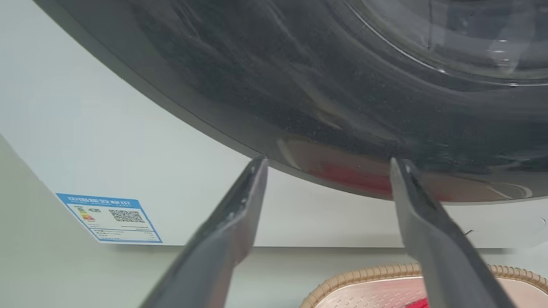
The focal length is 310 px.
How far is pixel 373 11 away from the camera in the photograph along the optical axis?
0.458 ft

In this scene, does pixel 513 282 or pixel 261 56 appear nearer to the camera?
pixel 261 56

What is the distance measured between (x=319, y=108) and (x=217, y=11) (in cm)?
6.5

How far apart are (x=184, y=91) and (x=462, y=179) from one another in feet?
0.58

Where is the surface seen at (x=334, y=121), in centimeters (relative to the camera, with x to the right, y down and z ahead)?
(3.3, -1.8, 16.5)

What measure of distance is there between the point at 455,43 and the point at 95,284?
1.367 feet

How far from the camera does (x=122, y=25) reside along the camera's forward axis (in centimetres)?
13.5

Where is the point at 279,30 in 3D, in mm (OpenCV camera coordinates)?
(3, -54, 139)

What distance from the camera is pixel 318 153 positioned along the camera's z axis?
0.18 meters

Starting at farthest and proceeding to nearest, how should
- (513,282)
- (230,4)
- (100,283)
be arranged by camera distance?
1. (100,283)
2. (513,282)
3. (230,4)

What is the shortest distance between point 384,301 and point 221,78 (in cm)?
27.1

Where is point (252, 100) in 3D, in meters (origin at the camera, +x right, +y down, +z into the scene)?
(-0.010, -0.026, 0.159)

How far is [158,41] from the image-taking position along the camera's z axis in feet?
0.46

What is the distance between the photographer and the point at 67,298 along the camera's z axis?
35.8 centimetres

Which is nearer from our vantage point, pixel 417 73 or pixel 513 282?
pixel 417 73

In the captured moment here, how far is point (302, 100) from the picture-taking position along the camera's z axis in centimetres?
15.8

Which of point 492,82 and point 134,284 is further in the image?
point 134,284

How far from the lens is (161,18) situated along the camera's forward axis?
0.13 metres

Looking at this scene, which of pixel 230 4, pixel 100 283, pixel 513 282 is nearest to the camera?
pixel 230 4

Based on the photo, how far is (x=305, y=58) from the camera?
14.7 cm

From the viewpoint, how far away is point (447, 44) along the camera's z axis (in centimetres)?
15.0

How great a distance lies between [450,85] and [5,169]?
0.51 metres

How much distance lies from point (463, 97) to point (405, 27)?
0.05 meters
